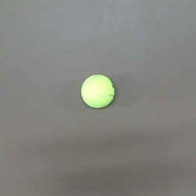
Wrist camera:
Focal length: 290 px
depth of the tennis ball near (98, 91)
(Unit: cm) 57.4 cm, roughly.
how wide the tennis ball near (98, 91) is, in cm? Around 6.7 cm, I'd say.
